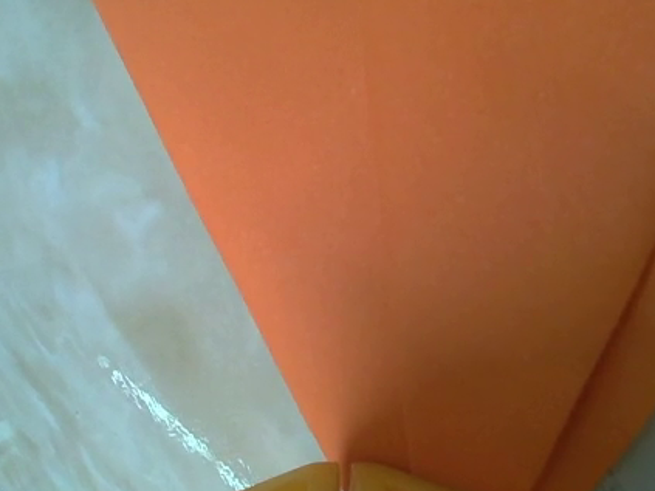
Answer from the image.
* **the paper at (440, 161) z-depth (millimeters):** 65
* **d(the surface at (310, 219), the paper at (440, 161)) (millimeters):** 21
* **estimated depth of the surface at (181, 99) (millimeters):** 88
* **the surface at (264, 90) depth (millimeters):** 78
